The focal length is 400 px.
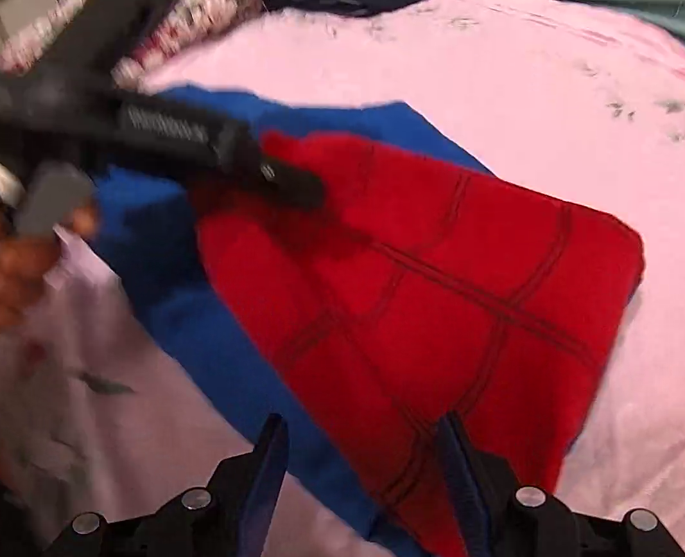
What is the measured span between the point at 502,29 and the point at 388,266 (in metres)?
0.402

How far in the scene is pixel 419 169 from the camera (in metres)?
0.170

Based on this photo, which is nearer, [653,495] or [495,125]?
[653,495]

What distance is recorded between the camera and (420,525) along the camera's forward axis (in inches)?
4.30

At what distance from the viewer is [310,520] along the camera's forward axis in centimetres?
12.5

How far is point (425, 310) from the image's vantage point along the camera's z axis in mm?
148

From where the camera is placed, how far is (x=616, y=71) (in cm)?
30.0

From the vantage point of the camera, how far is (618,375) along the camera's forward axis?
5.53 inches

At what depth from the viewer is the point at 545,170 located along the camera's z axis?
0.228 metres

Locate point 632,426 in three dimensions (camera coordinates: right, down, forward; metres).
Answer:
(0.122, 0.059, 0.125)

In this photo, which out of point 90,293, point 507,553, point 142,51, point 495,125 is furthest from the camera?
point 142,51

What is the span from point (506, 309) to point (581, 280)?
0.032 metres

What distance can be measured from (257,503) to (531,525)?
0.059m

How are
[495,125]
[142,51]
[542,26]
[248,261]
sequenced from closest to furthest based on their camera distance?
1. [248,261]
2. [495,125]
3. [542,26]
4. [142,51]

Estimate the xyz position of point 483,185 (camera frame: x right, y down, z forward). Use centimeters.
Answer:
(5.9, -4.1, 15.8)

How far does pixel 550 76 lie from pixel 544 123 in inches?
3.75

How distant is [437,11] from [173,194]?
1.461ft

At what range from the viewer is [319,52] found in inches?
15.67

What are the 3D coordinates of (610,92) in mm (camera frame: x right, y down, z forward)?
(245, -184, 279)

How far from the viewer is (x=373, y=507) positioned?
0.121m

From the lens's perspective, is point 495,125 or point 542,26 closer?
point 495,125

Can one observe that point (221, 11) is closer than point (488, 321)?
No

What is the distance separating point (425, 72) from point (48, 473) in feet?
1.357
